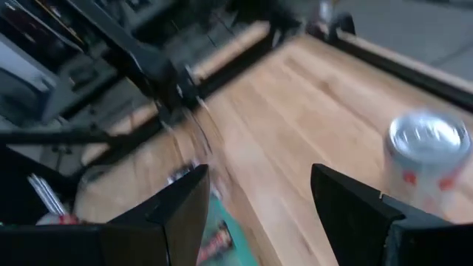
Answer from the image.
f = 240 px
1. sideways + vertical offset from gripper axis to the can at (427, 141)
149 mm right / 23 mm down
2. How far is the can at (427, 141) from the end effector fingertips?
about 177 mm
